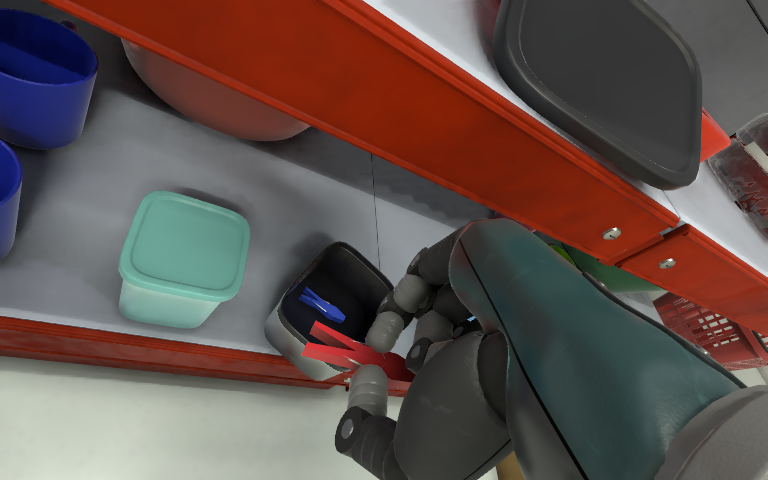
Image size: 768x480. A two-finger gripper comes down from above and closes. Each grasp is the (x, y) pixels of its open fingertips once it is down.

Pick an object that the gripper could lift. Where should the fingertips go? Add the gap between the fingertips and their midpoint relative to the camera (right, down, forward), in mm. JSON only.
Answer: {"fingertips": [[314, 321], [325, 297]], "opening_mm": 35, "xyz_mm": [-71, 77, 435]}

